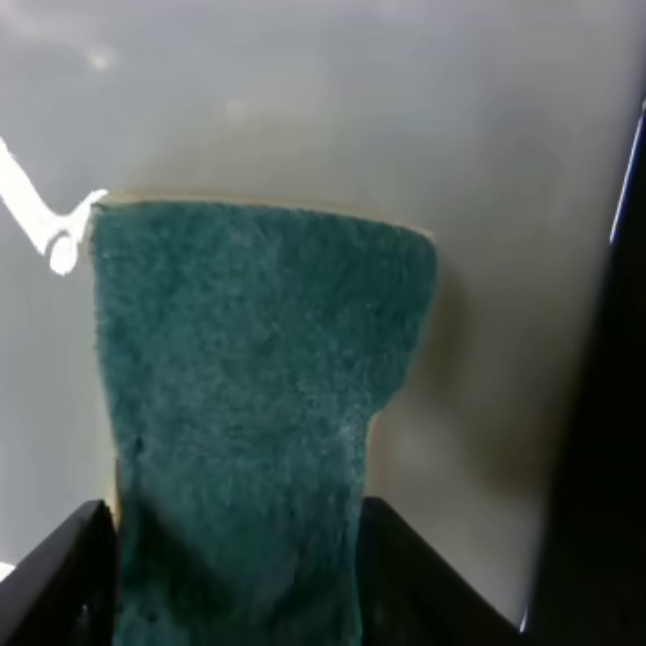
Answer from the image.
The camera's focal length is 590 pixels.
- Give the up/down error between the gripper's forward axis and the green sponge, measured in the wrist camera view. [centimeters] Positive means down.
= -3.7
- L/R offset to the green sponge from the tips? [centimeters] Use signs: + is right.
= 0.5
- remaining TCP advance to the green sponge? [centimeters]
= 1.0
